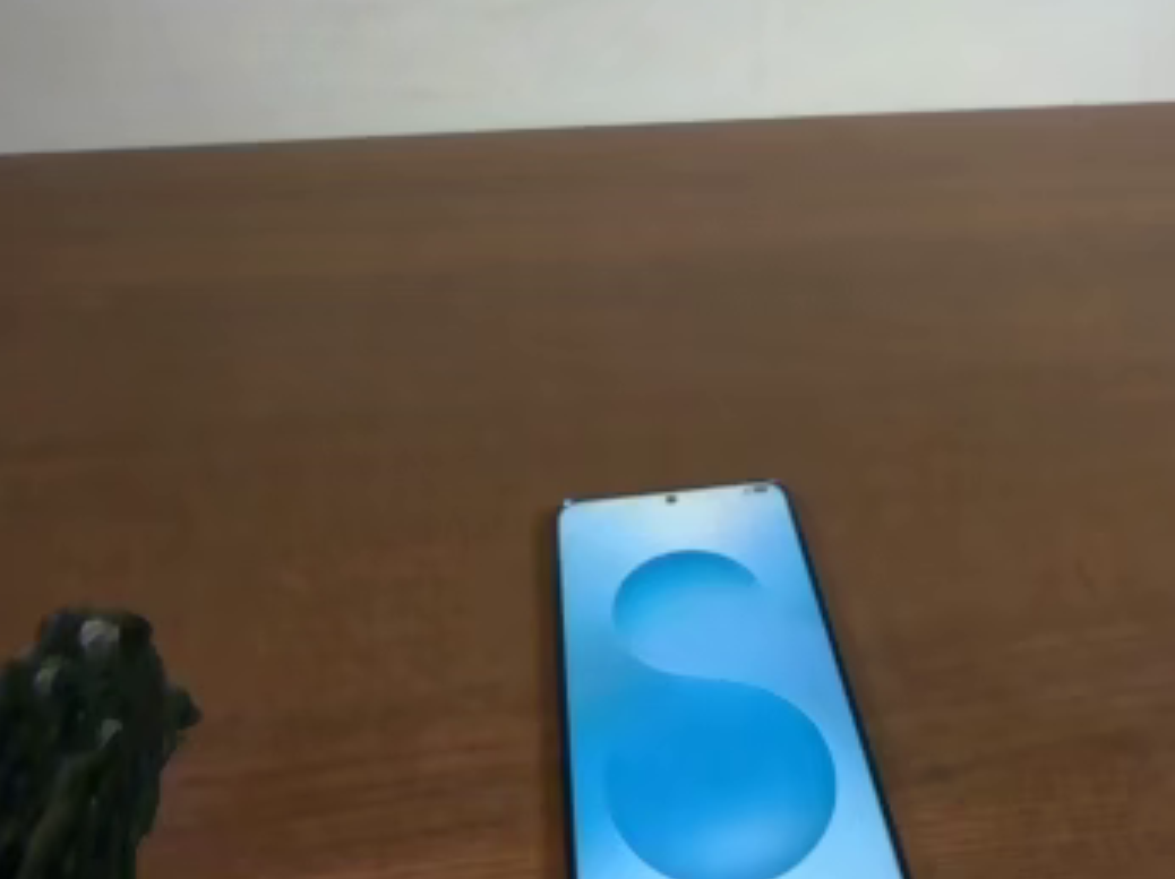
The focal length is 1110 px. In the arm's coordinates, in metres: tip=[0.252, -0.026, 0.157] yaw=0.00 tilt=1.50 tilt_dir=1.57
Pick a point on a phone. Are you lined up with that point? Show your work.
Phone: at (718, 765)
Spot straight below the gripper: below the picture
Gap right in the picture ~ 0.008 m
Gap up in the picture ~ 0.109 m
Picture right, in the arm's axes = (cos(yaw), sin(yaw)) = (cos(0.00), sin(0.00)) = (1.000, 0.000)
Picture up, in the arm's axes = (-sin(yaw), cos(yaw)) = (0.000, 1.000)
Move = gap right * picture right + gap up * picture up = 0.008 * (1.000, 0.000) + 0.109 * (0.000, 1.000) = (0.008, 0.109) m
Goal = tip + move = (0.252, -0.026) + (0.008, 0.109) = (0.260, 0.083) m
Length of the move = sqrt(0.008**2 + 0.109**2) = 0.109 m
Lined up (within 0.02 m)? 0.109 >= 0.02, so no
